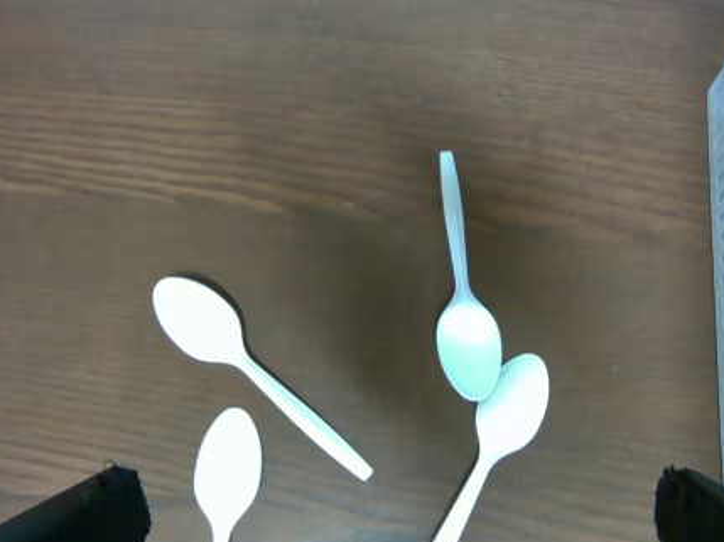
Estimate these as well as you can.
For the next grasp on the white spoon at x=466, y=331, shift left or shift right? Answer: Right!
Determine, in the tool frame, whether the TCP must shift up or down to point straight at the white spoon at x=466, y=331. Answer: Down.
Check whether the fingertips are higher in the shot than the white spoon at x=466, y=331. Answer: No.
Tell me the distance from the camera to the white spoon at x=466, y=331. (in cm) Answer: Approximately 31.9 centimetres.
